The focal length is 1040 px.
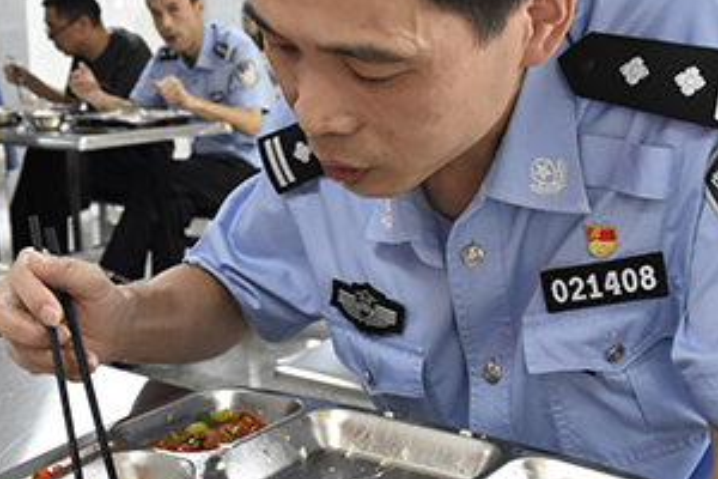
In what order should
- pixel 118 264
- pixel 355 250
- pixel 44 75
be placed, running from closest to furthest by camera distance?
1. pixel 355 250
2. pixel 118 264
3. pixel 44 75

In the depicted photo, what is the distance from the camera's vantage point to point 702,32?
3.63ft

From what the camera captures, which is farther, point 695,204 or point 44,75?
point 44,75

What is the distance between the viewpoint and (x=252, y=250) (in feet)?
4.59

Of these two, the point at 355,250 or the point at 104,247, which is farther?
the point at 104,247

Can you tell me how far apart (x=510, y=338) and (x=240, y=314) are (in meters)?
0.42

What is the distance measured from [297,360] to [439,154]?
1522mm

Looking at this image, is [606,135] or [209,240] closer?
[606,135]

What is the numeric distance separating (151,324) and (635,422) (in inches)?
23.2

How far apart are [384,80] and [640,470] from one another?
59cm

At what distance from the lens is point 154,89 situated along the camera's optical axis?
5.05 meters

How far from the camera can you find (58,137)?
4104 millimetres

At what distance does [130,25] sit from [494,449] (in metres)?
6.63

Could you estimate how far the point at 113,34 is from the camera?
17.8ft

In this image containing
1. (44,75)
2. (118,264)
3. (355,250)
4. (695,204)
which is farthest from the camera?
(44,75)

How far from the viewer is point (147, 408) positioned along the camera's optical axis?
4.10 ft

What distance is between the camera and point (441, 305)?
120 cm

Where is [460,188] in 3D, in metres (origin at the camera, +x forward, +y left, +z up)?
(1.18, -0.11, 0.06)

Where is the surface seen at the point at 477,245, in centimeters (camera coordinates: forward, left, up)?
(114, -13, -1)

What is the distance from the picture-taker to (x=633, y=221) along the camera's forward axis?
3.60 feet

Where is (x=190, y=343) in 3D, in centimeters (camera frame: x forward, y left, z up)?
(136, 22, -14)

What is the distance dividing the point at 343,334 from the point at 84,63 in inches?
174

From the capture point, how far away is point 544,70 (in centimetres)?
114
